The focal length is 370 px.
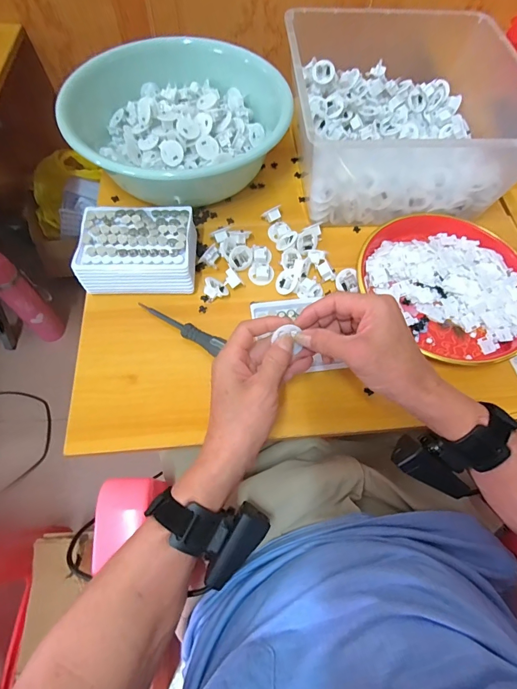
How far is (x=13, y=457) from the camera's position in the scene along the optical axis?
0.83 m

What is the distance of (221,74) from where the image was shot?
533 millimetres

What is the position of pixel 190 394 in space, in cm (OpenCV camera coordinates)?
(-7.5, 5.6, 41.0)

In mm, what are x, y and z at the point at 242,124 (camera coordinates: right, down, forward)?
(-22, -317, 532)

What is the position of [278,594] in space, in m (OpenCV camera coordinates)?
(0.016, 0.199, 0.294)

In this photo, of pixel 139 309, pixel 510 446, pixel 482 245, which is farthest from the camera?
pixel 482 245

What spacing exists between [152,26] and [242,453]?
0.80 metres

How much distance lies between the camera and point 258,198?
53.1 cm

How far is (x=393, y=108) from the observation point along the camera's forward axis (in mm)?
546

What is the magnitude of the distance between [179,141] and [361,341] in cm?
37.8

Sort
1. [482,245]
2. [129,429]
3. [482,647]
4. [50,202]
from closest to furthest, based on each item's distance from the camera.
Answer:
[482,647], [129,429], [482,245], [50,202]

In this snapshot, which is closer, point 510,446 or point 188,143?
point 510,446

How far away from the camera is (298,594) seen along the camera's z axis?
28.8 cm

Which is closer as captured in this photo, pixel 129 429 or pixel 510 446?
pixel 510 446

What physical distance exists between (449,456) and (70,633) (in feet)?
1.06

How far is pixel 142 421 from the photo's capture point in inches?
15.44

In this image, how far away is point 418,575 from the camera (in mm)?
290

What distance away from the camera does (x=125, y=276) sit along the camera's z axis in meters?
0.42

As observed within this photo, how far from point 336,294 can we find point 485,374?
221mm

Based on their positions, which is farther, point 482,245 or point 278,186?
point 278,186

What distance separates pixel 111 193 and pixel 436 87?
500mm

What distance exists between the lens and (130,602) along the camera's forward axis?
0.27 meters

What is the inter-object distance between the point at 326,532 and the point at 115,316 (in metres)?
0.32
